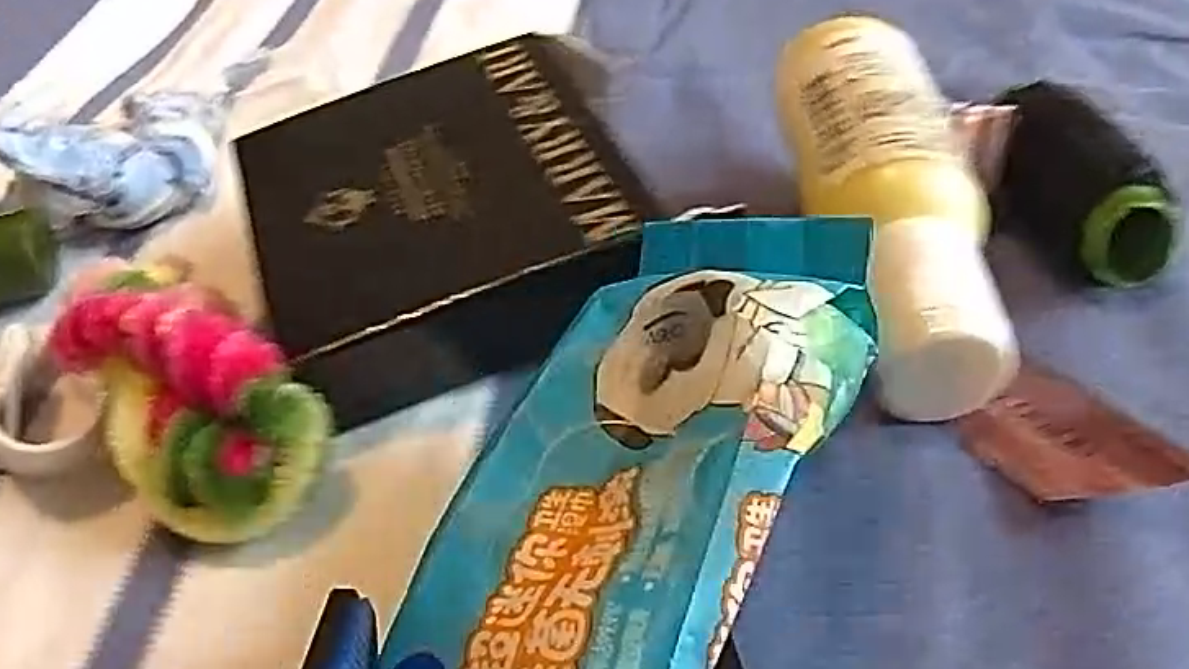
**If the small brownish wrapper at (1085, 445) started tipping sideways toward the yellow bottle at (888, 192), which side of the small brownish wrapper at (1085, 445), right or left as the camera sees it, would need a brace?**
left

**With scissors working up from the picture's bottom, which of the yellow bottle at (888, 192) or the small brownish wrapper at (1085, 445) do they reach first?**
the small brownish wrapper

**If the camera pans steadily, which direction, right or left, makes the small brownish wrapper at (1085, 445) drop out of view soonest?**
left

**Mirror the photo across its vertical centre line. From the yellow bottle at (888, 192), which way is the blue wipes packet at (643, 543) now, right or left?**
right

